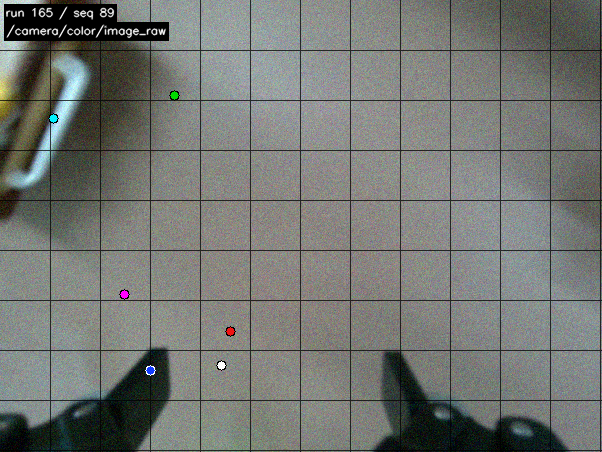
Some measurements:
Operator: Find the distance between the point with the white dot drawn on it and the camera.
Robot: roughly 0.643 metres
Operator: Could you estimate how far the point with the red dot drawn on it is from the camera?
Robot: roughly 0.631 metres
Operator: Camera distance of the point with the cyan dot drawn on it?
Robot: roughly 0.448 metres
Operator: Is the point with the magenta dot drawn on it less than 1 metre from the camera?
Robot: yep
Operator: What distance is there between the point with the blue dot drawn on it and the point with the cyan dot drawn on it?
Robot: roughly 0.448 metres
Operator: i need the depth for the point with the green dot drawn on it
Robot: roughly 0.572 metres
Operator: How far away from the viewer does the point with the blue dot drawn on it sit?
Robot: roughly 0.132 metres
